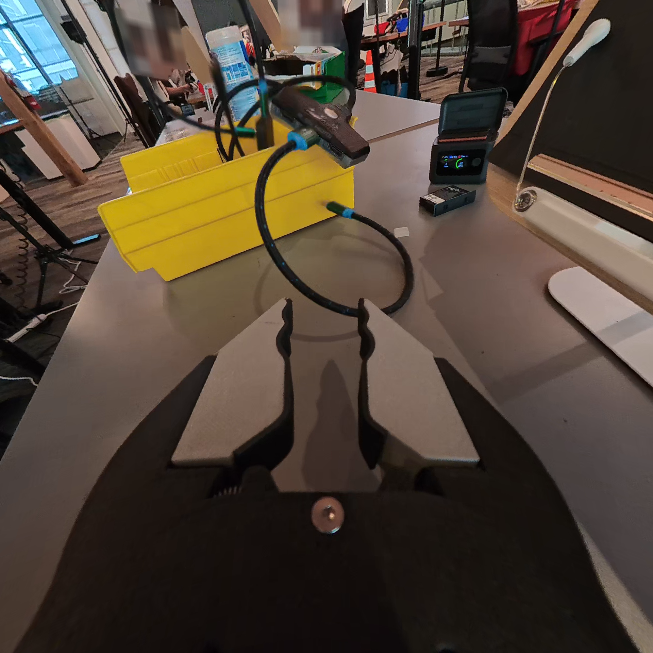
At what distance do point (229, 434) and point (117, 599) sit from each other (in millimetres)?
32

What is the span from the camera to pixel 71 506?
0.577 feet

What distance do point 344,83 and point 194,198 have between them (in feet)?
0.664

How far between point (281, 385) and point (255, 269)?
266mm

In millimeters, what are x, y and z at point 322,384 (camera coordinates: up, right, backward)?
(-43, -3, -205)

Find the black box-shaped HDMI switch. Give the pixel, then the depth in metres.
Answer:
[325,123], 0.234 metres

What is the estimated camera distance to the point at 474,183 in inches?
14.55

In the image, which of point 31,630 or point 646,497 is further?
point 646,497

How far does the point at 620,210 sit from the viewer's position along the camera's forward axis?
12.4 cm

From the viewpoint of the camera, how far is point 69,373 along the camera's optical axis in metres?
0.260

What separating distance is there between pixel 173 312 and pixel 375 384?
281 millimetres

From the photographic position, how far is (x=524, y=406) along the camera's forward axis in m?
0.169

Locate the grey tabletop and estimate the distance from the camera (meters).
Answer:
[495,318], 0.218 meters

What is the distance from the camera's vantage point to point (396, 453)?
0.219 feet

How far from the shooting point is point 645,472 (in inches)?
5.41

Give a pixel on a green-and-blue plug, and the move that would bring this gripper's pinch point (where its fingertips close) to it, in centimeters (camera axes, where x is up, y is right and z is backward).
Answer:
[300,137], offset (14.7, -2.2, -8.1)

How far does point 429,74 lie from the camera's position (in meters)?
4.736

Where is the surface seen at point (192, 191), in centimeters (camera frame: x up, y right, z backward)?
(13.6, -13.5, -27.6)

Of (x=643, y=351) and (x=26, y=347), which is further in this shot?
(x=26, y=347)
